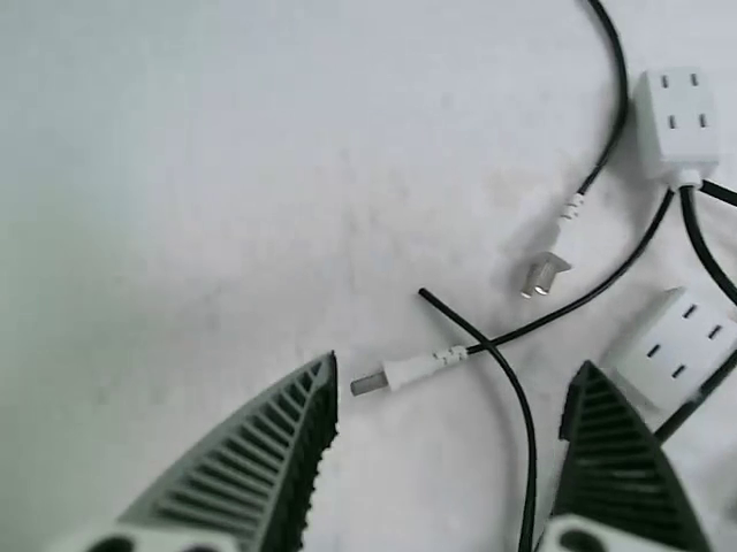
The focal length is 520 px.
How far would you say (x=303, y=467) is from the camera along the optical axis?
97mm

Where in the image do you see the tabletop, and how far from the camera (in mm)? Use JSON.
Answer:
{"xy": [173, 173], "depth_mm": 258}

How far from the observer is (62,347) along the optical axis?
0.804 feet

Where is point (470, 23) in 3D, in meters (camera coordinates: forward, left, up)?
(0.262, -0.051, 0.127)

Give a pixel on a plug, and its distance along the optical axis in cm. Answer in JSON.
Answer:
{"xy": [397, 374], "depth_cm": 21.4}

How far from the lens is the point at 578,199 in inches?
9.28

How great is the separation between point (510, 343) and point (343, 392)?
3.03 inches

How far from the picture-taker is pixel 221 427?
3.92 inches

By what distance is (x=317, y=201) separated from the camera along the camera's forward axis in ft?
0.818

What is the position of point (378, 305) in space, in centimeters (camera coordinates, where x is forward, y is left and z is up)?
(23.8, -0.4, -1.3)

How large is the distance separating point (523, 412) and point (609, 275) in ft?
0.239

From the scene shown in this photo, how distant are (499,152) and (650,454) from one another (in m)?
0.181

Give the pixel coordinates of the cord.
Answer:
[529, 421]

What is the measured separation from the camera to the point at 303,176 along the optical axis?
25.3cm

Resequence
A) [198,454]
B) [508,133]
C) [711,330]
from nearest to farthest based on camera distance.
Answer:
1. [198,454]
2. [711,330]
3. [508,133]

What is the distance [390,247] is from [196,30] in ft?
0.514

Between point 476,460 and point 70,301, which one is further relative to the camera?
point 70,301

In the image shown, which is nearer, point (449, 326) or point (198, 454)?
point (198, 454)

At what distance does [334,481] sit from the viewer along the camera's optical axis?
0.224 meters

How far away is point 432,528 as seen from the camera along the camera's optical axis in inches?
8.58
